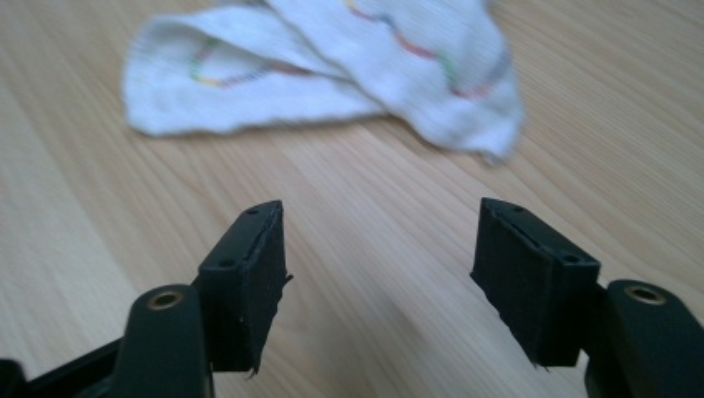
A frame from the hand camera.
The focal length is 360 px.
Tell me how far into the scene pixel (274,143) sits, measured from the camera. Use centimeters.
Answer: 16.2cm.
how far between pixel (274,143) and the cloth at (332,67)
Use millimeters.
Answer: 44mm.
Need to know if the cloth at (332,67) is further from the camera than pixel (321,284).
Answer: Yes.
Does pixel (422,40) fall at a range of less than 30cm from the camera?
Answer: Yes.
